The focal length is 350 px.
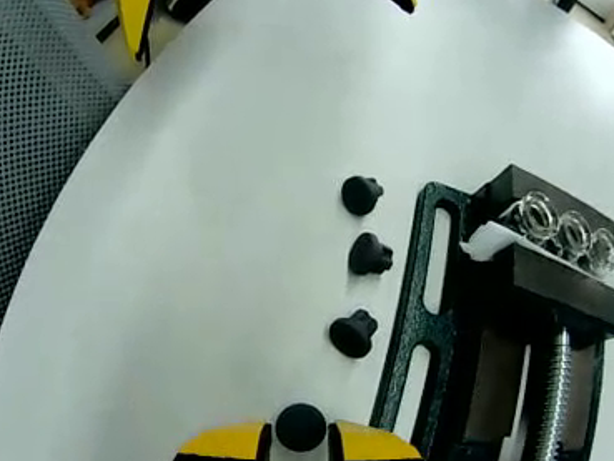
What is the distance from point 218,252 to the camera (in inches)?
5.86

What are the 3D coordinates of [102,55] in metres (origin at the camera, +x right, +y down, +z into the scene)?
(-0.131, -0.117, 0.181)

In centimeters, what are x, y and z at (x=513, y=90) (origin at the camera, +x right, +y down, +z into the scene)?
(16.4, -11.4, 23.1)

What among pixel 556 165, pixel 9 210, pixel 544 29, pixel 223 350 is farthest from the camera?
pixel 544 29

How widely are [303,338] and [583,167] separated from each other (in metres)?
0.245

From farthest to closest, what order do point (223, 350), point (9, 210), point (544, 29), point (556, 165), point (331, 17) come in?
point (544, 29)
point (331, 17)
point (556, 165)
point (9, 210)
point (223, 350)

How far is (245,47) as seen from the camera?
0.693 ft

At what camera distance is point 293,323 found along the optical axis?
0.139 metres

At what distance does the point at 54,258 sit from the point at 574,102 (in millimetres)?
415

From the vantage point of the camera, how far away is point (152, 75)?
0.193 meters

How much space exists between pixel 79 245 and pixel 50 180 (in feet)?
0.239

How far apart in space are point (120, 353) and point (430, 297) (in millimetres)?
136

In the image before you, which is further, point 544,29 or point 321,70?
point 544,29

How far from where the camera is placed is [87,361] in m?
0.121

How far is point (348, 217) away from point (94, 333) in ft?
0.415

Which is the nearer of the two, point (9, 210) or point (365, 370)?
point (365, 370)

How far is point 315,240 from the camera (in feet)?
0.512

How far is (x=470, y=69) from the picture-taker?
23.3cm

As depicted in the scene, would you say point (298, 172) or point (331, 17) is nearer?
point (298, 172)

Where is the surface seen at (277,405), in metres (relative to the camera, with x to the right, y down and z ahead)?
(-0.011, 0.068, 0.124)

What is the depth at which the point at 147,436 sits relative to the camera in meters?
0.112

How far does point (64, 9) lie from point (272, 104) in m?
0.147

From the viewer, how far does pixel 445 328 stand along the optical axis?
140mm
